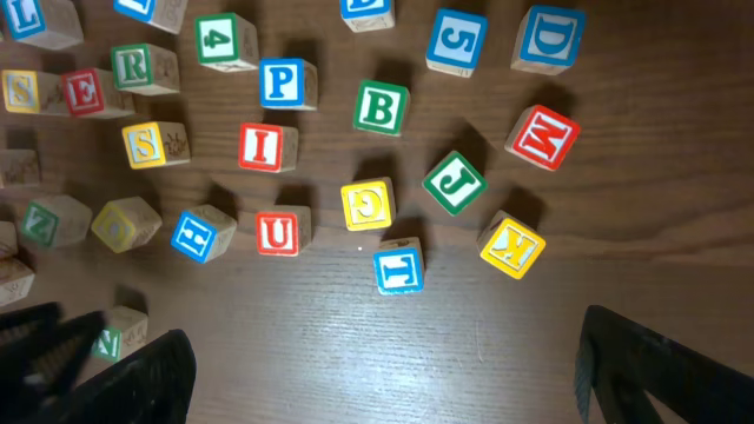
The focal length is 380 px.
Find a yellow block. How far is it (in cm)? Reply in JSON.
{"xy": [514, 247], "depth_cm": 23.9}
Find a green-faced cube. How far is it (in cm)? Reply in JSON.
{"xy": [383, 101], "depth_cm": 23.8}
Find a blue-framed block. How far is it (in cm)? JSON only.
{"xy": [475, 19], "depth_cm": 22.0}
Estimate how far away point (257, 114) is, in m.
0.285
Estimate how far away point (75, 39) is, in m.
0.291
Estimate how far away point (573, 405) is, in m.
0.282
